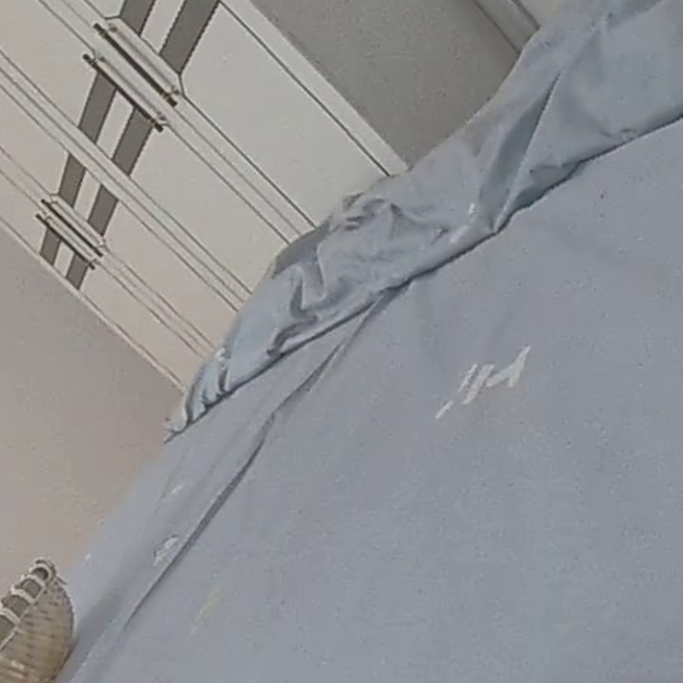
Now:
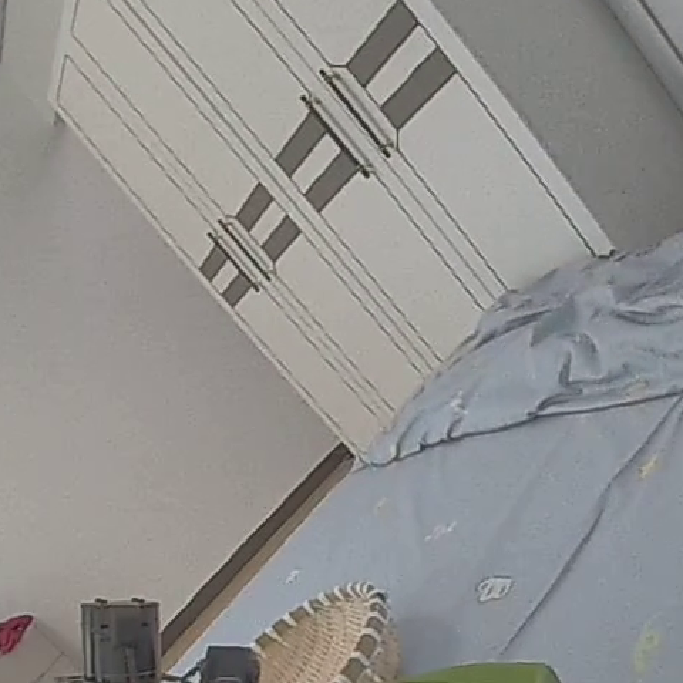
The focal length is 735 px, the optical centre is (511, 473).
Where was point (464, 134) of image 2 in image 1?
[239, 65]
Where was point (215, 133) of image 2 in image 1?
[20, 109]
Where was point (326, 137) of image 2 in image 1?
[117, 94]
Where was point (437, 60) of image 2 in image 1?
out of view
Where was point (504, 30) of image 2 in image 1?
out of view
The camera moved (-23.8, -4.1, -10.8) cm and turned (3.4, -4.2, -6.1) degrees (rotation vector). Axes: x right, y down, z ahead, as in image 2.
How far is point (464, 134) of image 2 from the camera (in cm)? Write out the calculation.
Match in image 1: (239, 65)
Lens distortion: too large to triangulate
Depth by eye: about 140.3 cm
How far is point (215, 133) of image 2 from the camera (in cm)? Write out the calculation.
Match in image 1: (20, 109)
Lens distortion: too large to triangulate
Depth by eye: about 181.5 cm
